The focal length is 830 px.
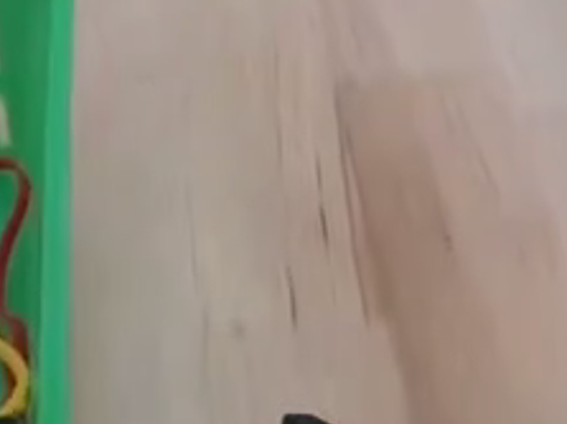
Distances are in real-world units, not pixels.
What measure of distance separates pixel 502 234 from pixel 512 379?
3.8 centimetres

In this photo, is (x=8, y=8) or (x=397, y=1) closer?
(x=8, y=8)

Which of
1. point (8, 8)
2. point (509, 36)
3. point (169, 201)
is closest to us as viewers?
point (8, 8)

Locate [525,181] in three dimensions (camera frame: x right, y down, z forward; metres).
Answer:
(0.058, -0.007, 0.228)

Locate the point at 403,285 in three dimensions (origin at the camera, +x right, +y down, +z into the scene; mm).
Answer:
(27, 18, 206)

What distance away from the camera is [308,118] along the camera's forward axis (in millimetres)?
230

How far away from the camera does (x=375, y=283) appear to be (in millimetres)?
205

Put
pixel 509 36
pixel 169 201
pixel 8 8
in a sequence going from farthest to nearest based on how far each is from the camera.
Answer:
pixel 509 36 > pixel 169 201 > pixel 8 8

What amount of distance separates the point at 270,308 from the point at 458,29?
0.106m

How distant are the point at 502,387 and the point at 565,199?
0.183 feet

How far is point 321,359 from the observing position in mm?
192

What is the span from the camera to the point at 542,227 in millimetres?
221

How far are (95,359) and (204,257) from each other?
3.8cm

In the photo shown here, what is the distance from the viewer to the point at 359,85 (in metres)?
0.239

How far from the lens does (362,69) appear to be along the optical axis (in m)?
0.242

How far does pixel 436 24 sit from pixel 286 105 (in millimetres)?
53

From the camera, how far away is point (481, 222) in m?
0.219

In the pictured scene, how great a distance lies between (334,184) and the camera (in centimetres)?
21.9

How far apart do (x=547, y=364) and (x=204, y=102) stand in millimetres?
106

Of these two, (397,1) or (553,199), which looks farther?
(397,1)

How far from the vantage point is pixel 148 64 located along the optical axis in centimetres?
23.3

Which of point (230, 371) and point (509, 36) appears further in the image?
point (509, 36)

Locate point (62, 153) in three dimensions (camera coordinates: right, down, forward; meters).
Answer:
(-0.041, -0.011, 0.153)
